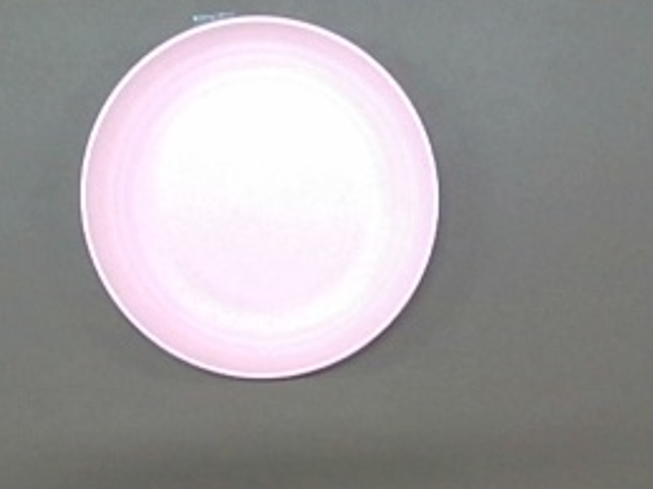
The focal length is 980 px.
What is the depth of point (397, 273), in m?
0.557
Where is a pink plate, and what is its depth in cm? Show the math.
Pixel: (258, 165)
Opposite edges: (259, 18), (259, 376)
Size in the image = 376 - 18 = 358 px
Actual size ~ 19.7 cm
Distance from the camera = focal length * actual size / size in the image = 980 * 19.7 / 358 = 53.9 cm
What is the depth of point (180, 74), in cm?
54.5
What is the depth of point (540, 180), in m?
0.571
